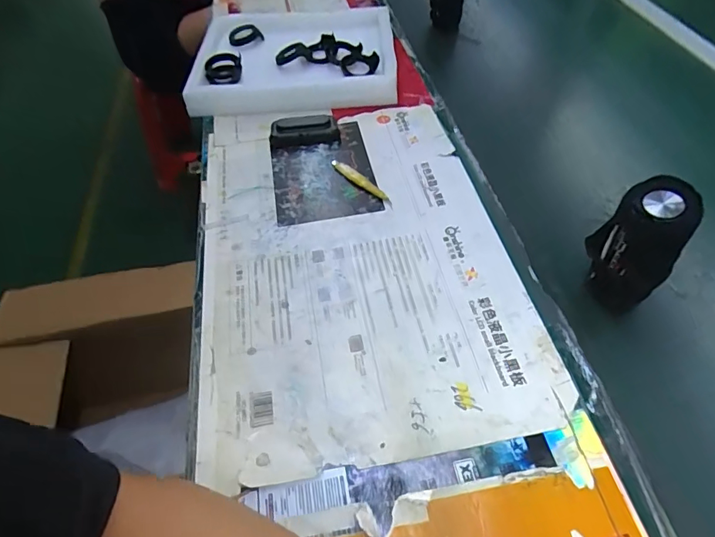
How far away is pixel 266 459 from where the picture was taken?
0.424 metres

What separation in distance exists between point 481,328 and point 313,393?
192 mm

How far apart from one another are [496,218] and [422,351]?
213mm

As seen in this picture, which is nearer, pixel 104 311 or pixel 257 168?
pixel 257 168

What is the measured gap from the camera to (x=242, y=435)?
445 mm

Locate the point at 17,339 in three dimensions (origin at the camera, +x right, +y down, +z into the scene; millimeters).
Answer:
(-775, 161, 1054)

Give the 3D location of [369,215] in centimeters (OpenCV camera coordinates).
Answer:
(1.6, -7.0, 62.0)

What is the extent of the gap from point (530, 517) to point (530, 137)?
3.472 ft

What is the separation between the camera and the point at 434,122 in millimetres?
749

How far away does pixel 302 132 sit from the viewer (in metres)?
0.718

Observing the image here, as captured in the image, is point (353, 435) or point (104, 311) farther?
point (104, 311)

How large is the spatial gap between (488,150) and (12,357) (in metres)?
1.228

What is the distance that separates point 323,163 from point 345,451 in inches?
16.99

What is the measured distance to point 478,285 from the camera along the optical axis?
54.0cm

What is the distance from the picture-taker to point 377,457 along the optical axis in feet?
1.379

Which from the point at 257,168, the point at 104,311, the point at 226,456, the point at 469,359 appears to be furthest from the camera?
the point at 104,311

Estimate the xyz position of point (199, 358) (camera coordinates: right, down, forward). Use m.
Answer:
(-0.170, 0.097, 0.498)

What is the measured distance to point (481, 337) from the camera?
491 millimetres

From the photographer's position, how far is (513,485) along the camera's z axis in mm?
397

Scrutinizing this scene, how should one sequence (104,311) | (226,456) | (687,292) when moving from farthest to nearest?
(104,311)
(687,292)
(226,456)

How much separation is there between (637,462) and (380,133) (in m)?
0.548

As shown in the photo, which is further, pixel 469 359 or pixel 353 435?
pixel 469 359

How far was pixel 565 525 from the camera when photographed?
14.78 inches
